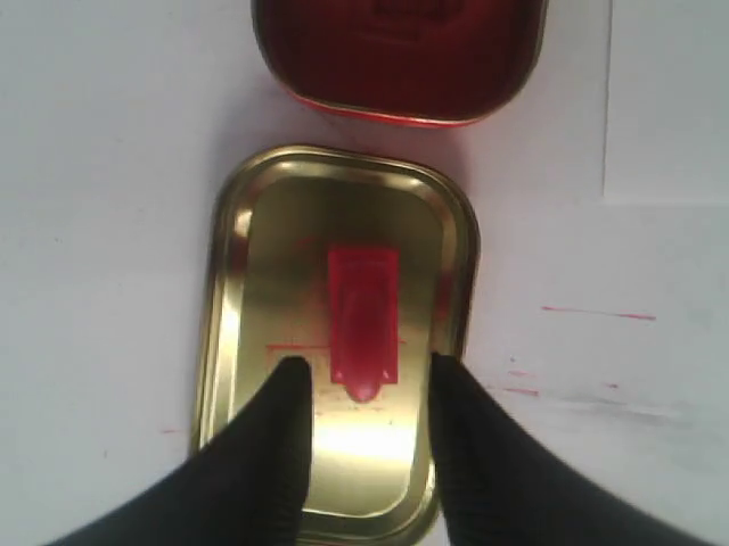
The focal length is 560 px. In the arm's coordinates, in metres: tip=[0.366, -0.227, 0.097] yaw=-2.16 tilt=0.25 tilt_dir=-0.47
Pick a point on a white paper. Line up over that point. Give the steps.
White paper: at (666, 101)
Where the gripper would land: (371, 357)
Gap right in the image ≈ 0.096 m
Gap up in the image ≈ 0.071 m
Image right, in the arm's axes = (cos(yaw), sin(yaw)) = (cos(-2.16), sin(-2.16)) = (-0.556, -0.831)
Image up, in the arm's axes = (-sin(yaw), cos(yaw)) = (0.831, -0.556)
Move = gap right × image right + gap up × image up = 0.096 × (-0.556, -0.831) + 0.071 × (0.831, -0.556) = (0.006, -0.119) m
Target = tip + move = (0.366, -0.227) + (0.006, -0.119) = (0.372, -0.346) m
Length of the move = √(0.006² + (-0.119)²) = 0.119 m
Already lined up (within 0.02 m)? 0.119 ≥ 0.02, so no
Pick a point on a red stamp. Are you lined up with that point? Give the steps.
Red stamp: at (365, 322)
Where the gripper would land: (371, 357)
Gap right in the image ≈ -0.001 m
Gap up in the image ≈ 0.007 m
Image right, in the arm's axes = (cos(yaw), sin(yaw)) = (cos(-2.16), sin(-2.16)) = (-0.556, -0.831)
Image up, in the arm's axes = (-sin(yaw), cos(yaw)) = (0.831, -0.556)
Move = gap right × image right + gap up × image up = -0.001 × (-0.556, -0.831) + 0.007 × (0.831, -0.556) = (0.006, -0.003) m
Target = tip + move = (0.366, -0.227) + (0.006, -0.003) = (0.372, -0.230) m
Length of the move = √(0.006² + (-0.003)²) = 0.007 m
Lined up (within 0.02 m)? 0.007 < 0.02, so yes
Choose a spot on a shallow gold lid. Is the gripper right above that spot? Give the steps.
Shallow gold lid: at (268, 240)
Where the gripper would land: (371, 357)
Gap right in the image ≈ -0.035 m
Gap up in the image ≈ 0.026 m
Image right, in the arm's axes = (cos(yaw), sin(yaw)) = (cos(-2.16), sin(-2.16)) = (-0.556, -0.831)
Image up, in the arm's axes = (-sin(yaw), cos(yaw)) = (0.831, -0.556)
Move = gap right × image right + gap up × image up = -0.035 × (-0.556, -0.831) + 0.026 × (0.831, -0.556) = (0.041, 0.015) m
Target = tip + move = (0.366, -0.227) + (0.041, 0.015) = (0.407, -0.212) m
Length of the move = √(0.041² + 0.015²) = 0.044 m
Lined up (within 0.02 m)? 0.044 ≥ 0.02, so no
